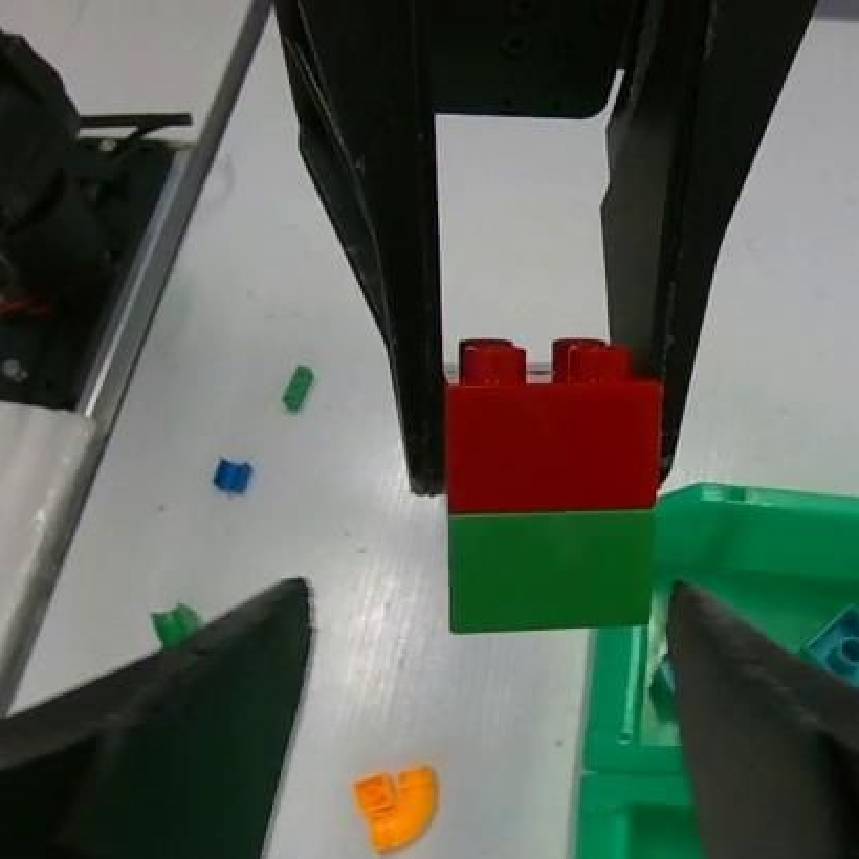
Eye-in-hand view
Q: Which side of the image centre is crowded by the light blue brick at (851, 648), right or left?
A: right
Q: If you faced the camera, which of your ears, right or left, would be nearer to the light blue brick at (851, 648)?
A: left
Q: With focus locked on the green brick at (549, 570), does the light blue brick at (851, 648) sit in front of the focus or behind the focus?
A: behind the focus
